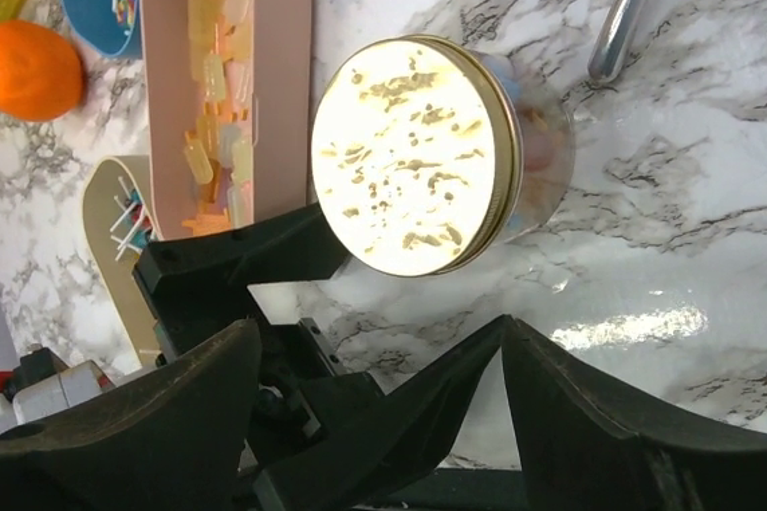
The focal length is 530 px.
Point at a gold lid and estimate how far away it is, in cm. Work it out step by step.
Pixel: (413, 145)
Edge pixels: (414, 38), (414, 275)
Span in the image = 275 - 38 = 237 px
Actual span: about 7.9 cm
Distance = focal length * actual span / span in the image = 530 * 7.9 / 237 = 17.7 cm
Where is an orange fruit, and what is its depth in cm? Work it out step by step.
Pixel: (26, 67)
Edge pixels: (27, 22), (27, 120)
Span in the image = 120 - 22 = 98 px
Actual span: about 7.4 cm
Distance = focal length * actual span / span in the image = 530 * 7.4 / 98 = 40.0 cm
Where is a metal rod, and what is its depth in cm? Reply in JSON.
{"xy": [618, 30], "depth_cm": 17.7}
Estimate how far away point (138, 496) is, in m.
0.080
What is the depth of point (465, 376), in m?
0.228
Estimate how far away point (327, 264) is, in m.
0.284
